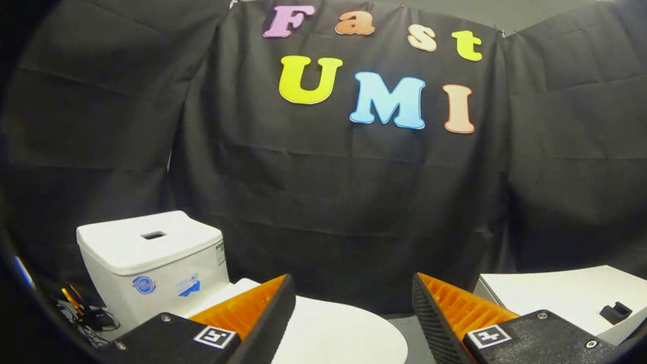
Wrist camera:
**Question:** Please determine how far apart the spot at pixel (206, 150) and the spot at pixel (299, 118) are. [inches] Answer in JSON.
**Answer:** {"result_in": 19.7}

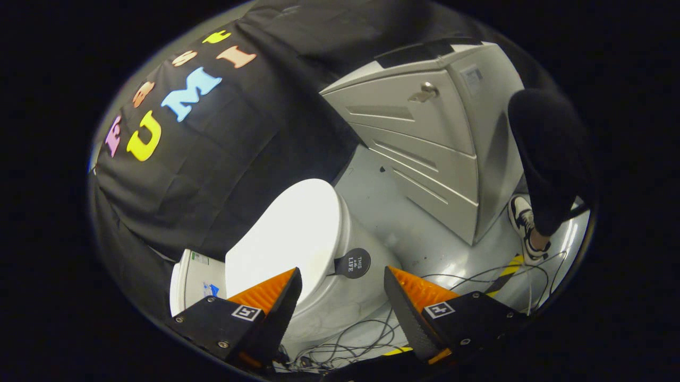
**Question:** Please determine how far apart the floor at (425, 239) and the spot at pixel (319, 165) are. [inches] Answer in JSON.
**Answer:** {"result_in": 33.6}

